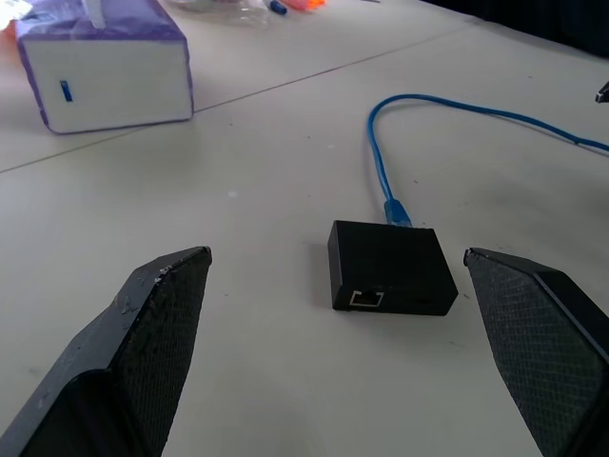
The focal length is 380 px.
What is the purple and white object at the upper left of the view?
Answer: It appears to be a soft package in purple and white wrapping.
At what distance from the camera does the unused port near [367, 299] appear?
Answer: 162 millimeters
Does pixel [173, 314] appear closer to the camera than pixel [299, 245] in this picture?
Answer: yes
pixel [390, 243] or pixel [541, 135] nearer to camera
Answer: pixel [390, 243]
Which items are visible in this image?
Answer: Black box with a port, blue cable, purple and white package, gripper fingers, pale table.
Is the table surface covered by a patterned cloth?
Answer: No, it is bare.
